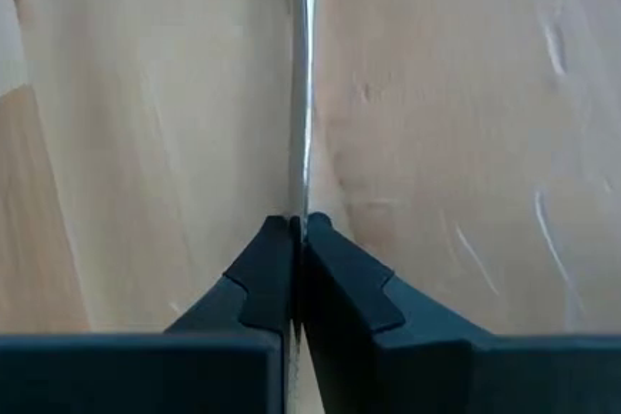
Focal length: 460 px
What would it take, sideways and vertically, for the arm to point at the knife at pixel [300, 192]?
0.1 cm to the right; 0.7 cm up
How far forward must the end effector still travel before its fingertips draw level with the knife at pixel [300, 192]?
1.1 cm
